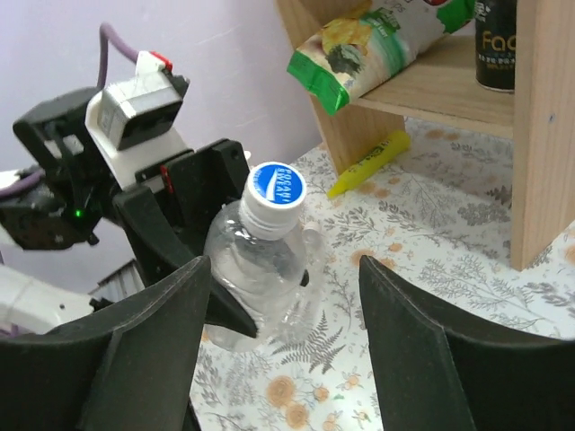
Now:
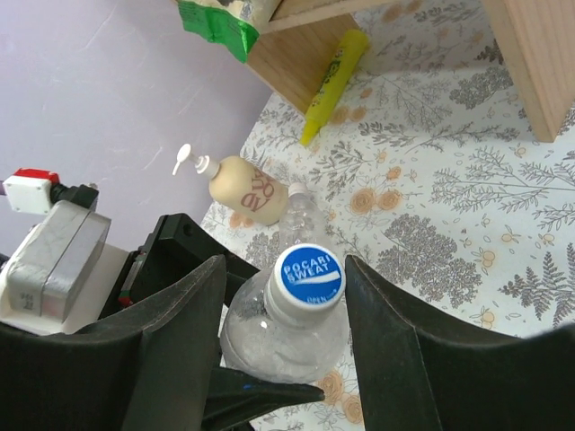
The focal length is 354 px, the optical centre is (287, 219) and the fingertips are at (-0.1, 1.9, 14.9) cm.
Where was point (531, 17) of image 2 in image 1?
[537, 179]
